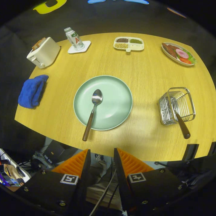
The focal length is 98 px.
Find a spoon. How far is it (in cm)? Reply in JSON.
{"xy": [92, 112], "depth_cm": 32.6}
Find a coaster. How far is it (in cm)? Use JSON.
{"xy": [87, 45], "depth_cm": 47.0}
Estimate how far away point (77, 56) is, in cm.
47.1
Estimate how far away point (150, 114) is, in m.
0.295
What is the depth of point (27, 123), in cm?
44.4
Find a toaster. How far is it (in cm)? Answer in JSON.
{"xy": [43, 52], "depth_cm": 39.5}
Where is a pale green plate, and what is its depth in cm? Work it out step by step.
Position in the image: (115, 103)
Endpoints: (73, 102), (132, 102)
Size in the image = 132 − 73 = 59 px
Real size ≈ 20.9 cm
Depth = focal length × real size / size in the image = 98 × 20.9 / 59 = 34.7 cm
